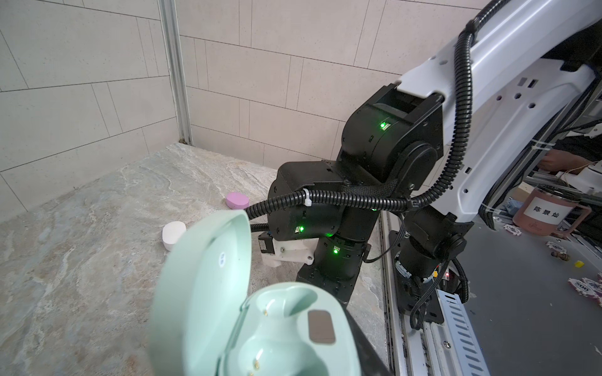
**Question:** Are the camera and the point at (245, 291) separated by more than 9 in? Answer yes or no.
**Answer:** No.

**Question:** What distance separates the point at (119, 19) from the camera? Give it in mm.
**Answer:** 514 mm.

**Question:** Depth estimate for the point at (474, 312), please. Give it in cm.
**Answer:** 37.3 cm.

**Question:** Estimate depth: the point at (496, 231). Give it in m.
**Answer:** 0.575 m.

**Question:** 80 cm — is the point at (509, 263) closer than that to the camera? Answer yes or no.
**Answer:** Yes.

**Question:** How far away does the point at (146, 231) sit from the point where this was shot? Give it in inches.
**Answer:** 16.7 in.

